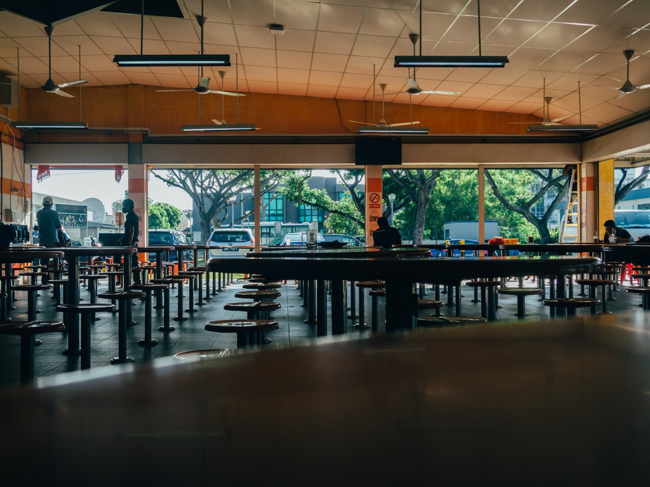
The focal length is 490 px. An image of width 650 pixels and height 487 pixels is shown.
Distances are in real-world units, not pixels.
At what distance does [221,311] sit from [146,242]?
14.7 feet

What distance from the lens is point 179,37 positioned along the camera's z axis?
22.5 feet

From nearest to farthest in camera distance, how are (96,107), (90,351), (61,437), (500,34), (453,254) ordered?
(61,437)
(90,351)
(500,34)
(453,254)
(96,107)

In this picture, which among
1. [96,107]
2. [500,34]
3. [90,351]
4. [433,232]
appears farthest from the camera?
[433,232]

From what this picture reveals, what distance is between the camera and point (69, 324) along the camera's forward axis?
341 centimetres

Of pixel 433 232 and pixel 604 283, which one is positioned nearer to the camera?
pixel 604 283

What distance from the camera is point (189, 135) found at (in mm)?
9258

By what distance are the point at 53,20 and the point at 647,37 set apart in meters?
6.51

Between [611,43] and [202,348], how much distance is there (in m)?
5.86

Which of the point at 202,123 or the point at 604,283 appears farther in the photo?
the point at 202,123

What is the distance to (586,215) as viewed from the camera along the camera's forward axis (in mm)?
9672

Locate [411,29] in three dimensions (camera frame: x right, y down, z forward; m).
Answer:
(1.06, -2.62, 5.99)

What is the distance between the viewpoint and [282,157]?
30.9 feet

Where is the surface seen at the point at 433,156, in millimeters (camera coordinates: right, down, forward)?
(2113, -1710, 9578)

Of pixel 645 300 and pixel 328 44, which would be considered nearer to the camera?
pixel 645 300

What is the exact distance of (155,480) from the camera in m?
0.36

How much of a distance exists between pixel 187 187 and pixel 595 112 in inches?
466

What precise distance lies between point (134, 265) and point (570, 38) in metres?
6.06

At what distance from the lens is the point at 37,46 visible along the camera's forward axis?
7.00 m

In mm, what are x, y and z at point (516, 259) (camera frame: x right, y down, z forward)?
(589, 49, 1508)

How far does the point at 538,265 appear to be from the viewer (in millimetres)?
1411

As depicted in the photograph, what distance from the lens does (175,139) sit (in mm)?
9250

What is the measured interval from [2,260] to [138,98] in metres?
7.56
